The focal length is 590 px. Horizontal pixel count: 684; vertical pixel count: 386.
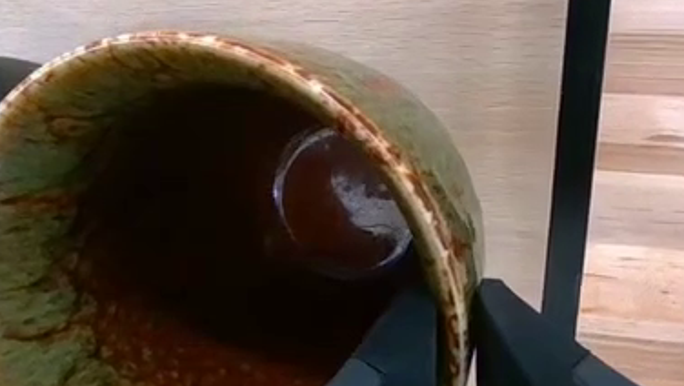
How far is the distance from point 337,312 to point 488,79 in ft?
0.30

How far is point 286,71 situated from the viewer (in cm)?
9.6

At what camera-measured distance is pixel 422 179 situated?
3.77 inches

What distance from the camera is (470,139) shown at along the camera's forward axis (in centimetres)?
20.5

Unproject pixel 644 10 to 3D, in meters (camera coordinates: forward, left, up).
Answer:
(0.315, -0.170, 0.103)

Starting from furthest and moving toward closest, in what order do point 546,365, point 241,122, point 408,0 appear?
point 408,0 > point 241,122 > point 546,365

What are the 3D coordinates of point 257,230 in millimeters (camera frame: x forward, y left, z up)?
(187, 26, -12)

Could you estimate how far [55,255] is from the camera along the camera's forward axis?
0.455 feet

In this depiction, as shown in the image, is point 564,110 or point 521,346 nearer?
point 521,346

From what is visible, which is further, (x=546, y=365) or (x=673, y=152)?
(x=673, y=152)

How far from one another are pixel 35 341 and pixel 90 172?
38 millimetres

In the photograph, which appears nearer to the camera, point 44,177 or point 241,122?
point 44,177

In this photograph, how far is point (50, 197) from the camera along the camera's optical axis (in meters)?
0.13

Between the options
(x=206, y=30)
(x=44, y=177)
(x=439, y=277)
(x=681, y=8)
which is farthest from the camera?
(x=681, y=8)

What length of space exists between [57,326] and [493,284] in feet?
0.32

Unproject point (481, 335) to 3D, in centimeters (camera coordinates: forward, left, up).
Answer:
(9.5, -2.3, -2.4)

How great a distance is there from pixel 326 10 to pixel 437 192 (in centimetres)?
12.6

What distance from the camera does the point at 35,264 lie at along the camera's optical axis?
13.4 centimetres

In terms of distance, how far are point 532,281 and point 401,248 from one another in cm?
6.0

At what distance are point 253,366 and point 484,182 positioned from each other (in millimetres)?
102

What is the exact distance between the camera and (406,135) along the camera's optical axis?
4.17 inches

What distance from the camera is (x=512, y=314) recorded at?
0.09m

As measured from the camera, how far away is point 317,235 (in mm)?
189
